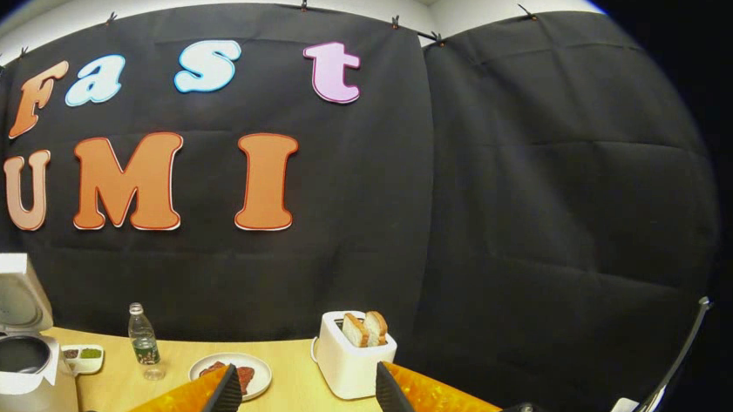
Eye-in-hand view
The distance between the lens and the point at (96, 263) is 502 mm.
The point at (308, 280) lies at a distance from the point at (96, 263) of about 667 mm.
The point at (127, 262) and the point at (451, 358) are 1024 mm apart.
